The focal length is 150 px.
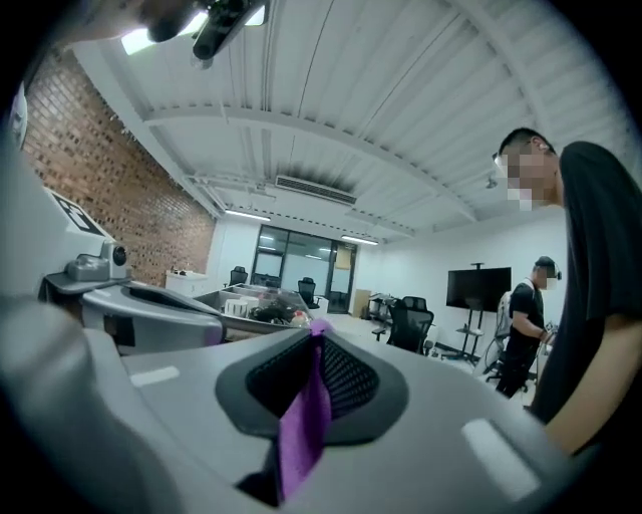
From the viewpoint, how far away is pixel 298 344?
8.5 centimetres

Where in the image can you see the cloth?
[304, 427]

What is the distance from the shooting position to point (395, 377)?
50 millimetres

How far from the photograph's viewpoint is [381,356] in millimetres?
65

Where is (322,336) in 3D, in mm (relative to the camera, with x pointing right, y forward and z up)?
(1, 97, -62)

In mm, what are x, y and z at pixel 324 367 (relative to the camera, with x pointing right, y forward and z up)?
(3, 91, -86)

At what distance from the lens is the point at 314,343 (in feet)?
0.32

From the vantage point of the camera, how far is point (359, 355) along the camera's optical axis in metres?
0.07

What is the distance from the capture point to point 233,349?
0.206 feet

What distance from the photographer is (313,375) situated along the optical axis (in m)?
0.09

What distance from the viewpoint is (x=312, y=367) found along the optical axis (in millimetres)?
95
